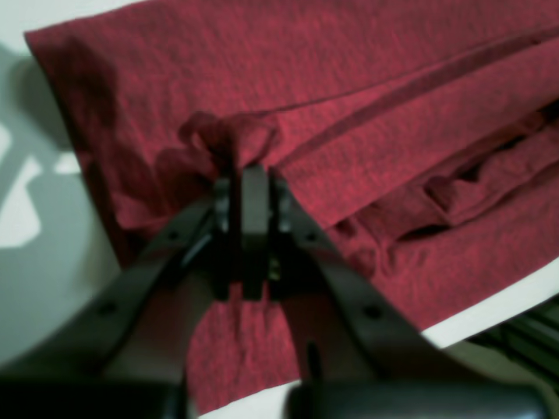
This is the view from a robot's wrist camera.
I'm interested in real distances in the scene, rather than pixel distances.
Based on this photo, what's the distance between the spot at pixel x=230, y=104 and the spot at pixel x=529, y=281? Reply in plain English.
It's about 0.229 m.
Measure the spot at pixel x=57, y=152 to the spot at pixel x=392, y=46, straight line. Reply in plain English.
Around 0.168 m.
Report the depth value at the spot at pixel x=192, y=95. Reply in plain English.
I'd say 0.142 m.
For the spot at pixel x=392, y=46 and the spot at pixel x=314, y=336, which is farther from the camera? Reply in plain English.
That's the spot at pixel x=392, y=46.
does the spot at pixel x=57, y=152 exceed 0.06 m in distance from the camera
yes
